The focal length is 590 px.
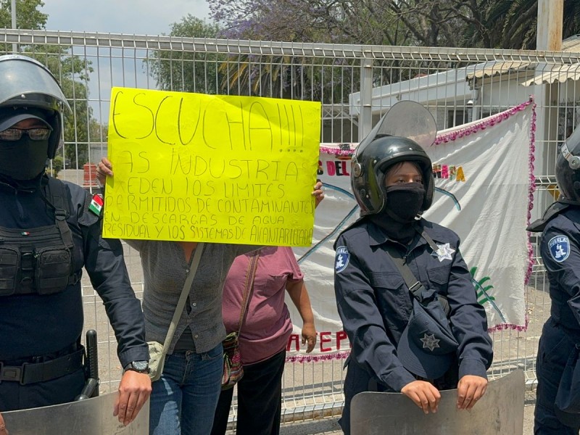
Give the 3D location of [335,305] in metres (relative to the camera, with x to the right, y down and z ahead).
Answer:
(0.32, 0.63, 4.22)

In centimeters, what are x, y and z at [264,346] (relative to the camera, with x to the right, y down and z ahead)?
(-14, 69, 316)

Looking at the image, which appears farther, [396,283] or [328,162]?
[328,162]

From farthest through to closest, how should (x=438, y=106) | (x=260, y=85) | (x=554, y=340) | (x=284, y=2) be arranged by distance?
(x=284, y=2) > (x=438, y=106) > (x=260, y=85) > (x=554, y=340)

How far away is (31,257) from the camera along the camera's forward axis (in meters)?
1.99

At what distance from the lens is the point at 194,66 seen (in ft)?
12.6

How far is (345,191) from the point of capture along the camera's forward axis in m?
4.18

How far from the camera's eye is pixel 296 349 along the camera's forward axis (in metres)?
4.16

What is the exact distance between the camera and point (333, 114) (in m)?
4.14

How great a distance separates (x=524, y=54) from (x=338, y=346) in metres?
2.67

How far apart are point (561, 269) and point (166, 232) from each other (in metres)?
1.81

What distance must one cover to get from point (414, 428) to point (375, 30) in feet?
67.2

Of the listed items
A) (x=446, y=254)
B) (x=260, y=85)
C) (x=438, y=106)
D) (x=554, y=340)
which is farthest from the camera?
(x=438, y=106)

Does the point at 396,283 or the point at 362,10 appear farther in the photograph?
the point at 362,10

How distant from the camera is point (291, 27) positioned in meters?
20.1

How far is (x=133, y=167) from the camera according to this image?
2355 mm

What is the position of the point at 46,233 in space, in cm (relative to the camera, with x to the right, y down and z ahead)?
(-85, 5, 207)

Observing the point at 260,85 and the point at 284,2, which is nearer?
the point at 260,85

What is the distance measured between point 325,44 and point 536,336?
136 inches

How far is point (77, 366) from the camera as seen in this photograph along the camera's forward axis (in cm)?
217

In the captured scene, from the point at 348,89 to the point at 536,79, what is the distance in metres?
1.52

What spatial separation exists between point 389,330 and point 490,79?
9.43 feet

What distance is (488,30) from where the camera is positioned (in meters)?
20.1
